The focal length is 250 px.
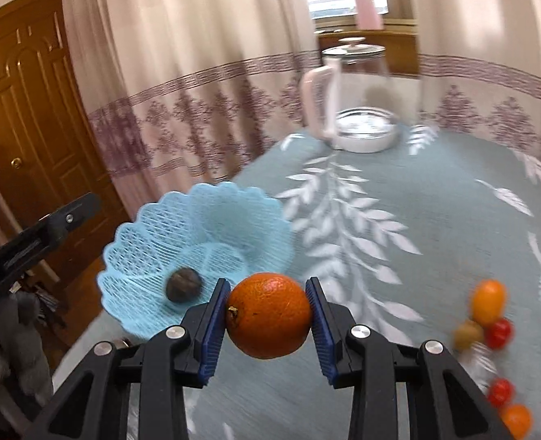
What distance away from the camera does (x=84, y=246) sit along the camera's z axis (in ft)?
4.797

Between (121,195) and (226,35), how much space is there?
1.256 m

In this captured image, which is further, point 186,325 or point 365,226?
point 365,226

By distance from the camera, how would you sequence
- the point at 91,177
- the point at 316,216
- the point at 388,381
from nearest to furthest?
the point at 388,381 → the point at 316,216 → the point at 91,177

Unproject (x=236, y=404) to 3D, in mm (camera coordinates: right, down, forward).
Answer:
(-27, 153, 165)

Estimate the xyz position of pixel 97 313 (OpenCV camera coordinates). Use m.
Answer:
(-1.021, 0.550, 1.146)

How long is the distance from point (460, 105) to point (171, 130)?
1187 millimetres

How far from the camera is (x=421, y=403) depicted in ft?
0.155

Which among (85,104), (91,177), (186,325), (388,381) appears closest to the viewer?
(388,381)

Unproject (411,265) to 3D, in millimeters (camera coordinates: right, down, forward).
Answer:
(150, 49, 233)

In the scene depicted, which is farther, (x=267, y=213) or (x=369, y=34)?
(x=369, y=34)

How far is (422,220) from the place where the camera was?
0.896 feet

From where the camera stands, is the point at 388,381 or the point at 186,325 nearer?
the point at 388,381

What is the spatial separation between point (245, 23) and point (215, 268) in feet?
2.103

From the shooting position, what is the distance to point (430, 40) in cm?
32.9

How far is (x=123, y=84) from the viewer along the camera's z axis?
105.4 cm

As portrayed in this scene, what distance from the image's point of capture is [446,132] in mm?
418

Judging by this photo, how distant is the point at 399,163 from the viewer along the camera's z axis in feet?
1.227

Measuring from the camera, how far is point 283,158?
445mm

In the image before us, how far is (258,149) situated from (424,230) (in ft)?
2.182

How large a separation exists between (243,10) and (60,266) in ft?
6.208

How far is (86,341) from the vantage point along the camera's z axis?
231 mm

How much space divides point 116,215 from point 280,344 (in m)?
1.920
